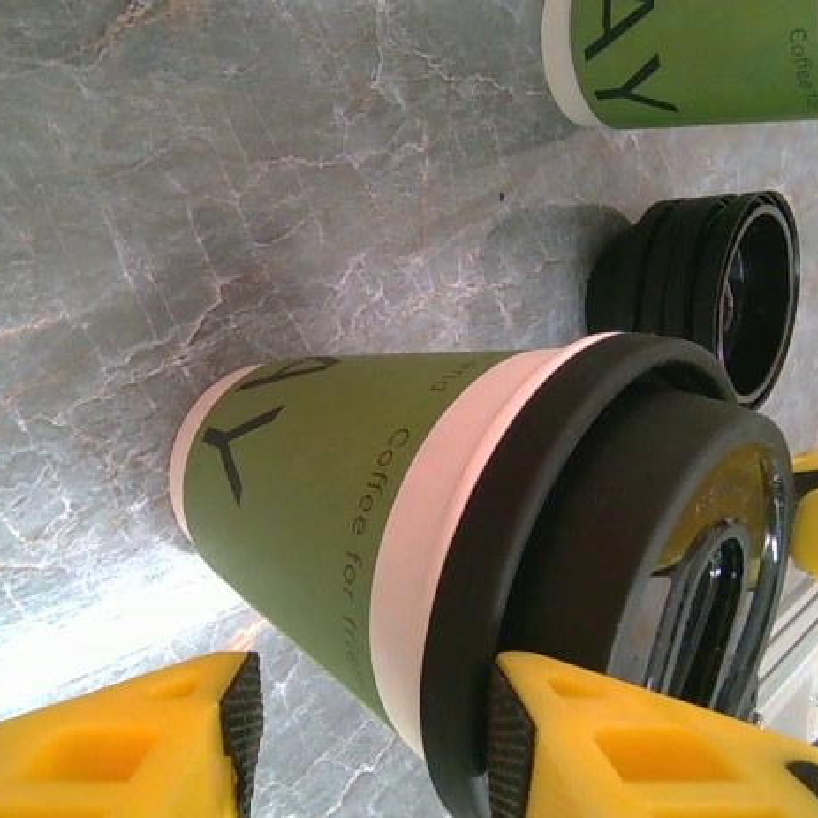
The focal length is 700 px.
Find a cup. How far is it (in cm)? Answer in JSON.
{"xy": [384, 502], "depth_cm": 10.5}
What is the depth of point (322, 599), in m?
0.116
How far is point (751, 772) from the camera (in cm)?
6.1
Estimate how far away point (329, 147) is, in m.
0.201
